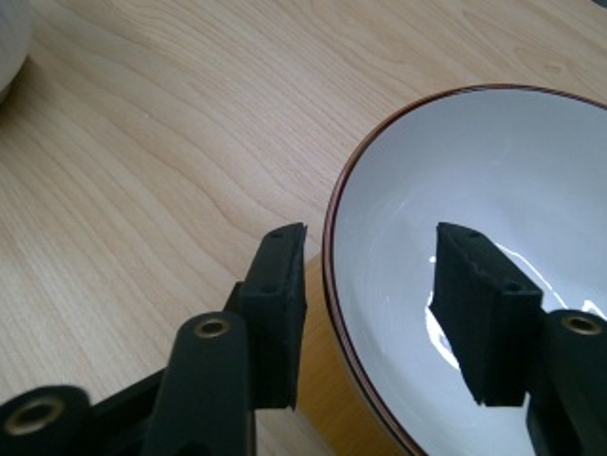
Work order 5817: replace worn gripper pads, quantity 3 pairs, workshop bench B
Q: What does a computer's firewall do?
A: Filters network traffic
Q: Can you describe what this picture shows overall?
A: A black two-fingered gripper is positioned at the edge of a round, pale dish with a dark rim. The dish sits on a light wood-look surface, with a yellowish-brown piece partly visible beneath it. Part of another pale object shows in the upper left corner.
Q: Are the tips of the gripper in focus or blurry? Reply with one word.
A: Focused
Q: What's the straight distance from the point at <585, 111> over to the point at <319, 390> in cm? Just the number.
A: 12.3
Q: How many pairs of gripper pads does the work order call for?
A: The work order calls for 3 pairs of gripper pads.
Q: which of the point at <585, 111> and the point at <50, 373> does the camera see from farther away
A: point at <50, 373>
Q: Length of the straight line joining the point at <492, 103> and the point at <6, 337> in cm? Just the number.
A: 18.1
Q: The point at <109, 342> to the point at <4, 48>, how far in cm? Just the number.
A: 11.9
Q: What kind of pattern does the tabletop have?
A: Wavy wood grain
